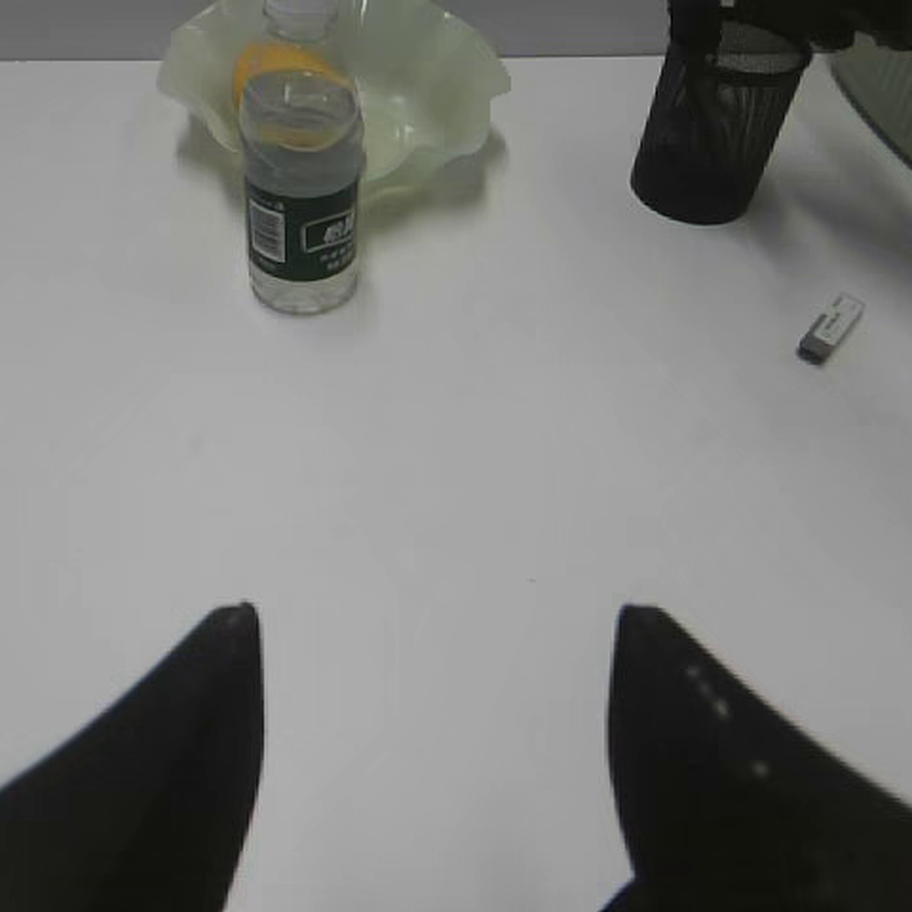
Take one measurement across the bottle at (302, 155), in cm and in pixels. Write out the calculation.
True span ≈ 5.7 cm
Edges: (245, 159), (363, 152)
Span in the image = √((363 - 245)² + (159 - 152)²) = 118 px
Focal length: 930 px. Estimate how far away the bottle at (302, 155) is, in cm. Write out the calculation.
Distance = focal length · true span / span in the image = 930 · 5.7 / 118 = 44.9 cm
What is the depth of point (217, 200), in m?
0.57
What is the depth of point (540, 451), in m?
0.45
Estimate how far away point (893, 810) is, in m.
0.07
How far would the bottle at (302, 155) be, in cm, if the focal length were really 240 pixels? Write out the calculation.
Distance = focal length · true span / span in the image = 240 · 5.7 / 118 = 11.6 cm
